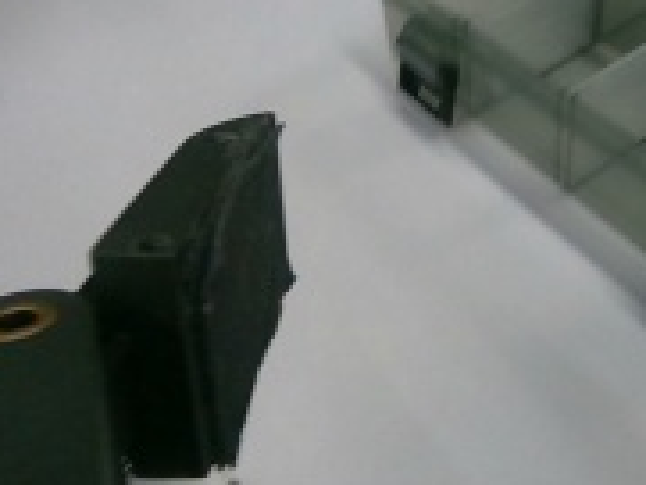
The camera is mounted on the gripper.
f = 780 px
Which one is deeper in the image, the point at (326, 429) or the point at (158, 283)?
The point at (326, 429).
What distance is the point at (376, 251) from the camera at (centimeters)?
23.7 cm.
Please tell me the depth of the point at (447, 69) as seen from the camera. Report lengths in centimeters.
24.4 cm.
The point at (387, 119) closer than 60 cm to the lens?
Yes.
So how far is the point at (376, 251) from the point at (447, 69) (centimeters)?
6.3 cm.
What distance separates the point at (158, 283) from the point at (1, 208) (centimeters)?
22.8 cm.
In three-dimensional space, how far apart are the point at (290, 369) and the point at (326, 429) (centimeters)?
2.1 cm.
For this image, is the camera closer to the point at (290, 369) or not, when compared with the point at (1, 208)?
Yes.
